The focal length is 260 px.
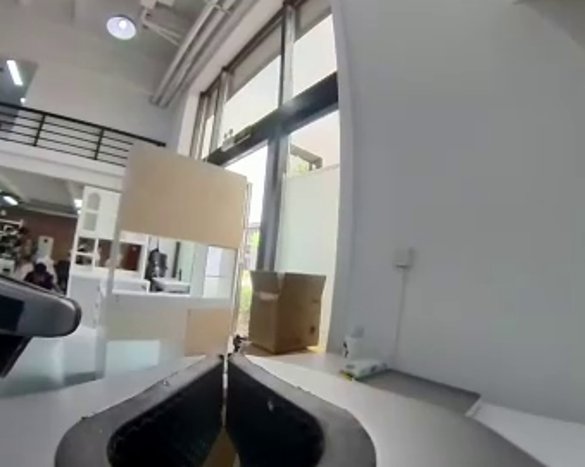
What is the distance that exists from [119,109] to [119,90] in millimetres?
445

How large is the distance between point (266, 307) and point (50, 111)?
535.6 cm

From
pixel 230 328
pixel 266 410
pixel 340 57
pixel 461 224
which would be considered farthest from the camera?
pixel 230 328

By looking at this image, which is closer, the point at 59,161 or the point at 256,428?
the point at 256,428

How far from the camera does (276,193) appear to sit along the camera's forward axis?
7.831 feet

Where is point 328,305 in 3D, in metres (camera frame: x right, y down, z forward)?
(0.246, 0.471, 1.710)

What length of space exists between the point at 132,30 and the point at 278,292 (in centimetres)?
495.7

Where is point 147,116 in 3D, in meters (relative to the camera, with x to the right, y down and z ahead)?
(-2.944, -2.533, 4.573)

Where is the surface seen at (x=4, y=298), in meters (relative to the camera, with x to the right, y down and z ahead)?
(-0.146, 0.037, 0.080)

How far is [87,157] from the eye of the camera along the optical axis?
3622 mm

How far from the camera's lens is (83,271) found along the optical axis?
7.946ft

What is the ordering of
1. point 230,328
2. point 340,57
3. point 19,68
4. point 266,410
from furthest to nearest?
point 19,68 → point 230,328 → point 340,57 → point 266,410

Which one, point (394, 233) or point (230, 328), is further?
point (230, 328)

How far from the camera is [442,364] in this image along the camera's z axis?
98.4 centimetres

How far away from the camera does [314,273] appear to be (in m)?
2.00

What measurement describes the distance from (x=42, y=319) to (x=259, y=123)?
2947mm

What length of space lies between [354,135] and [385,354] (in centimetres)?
118.2

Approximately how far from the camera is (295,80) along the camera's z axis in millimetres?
2626

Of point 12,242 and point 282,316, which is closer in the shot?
point 282,316

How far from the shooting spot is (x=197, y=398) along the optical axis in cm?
8.5

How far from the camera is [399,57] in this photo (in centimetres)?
132.2

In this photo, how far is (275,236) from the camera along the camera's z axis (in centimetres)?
232.4

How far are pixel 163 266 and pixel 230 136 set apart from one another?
2158mm
